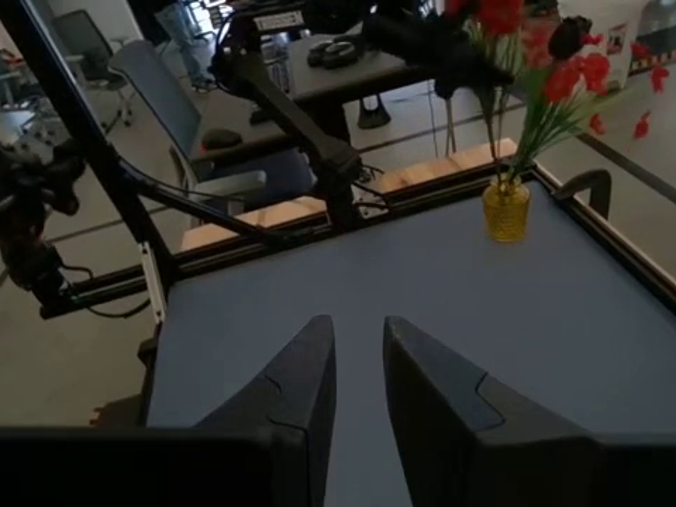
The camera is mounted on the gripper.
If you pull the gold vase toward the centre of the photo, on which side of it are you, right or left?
Left.
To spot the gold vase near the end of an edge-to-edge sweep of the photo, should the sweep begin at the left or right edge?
Left.
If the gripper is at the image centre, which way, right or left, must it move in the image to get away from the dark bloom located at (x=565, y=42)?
Left.
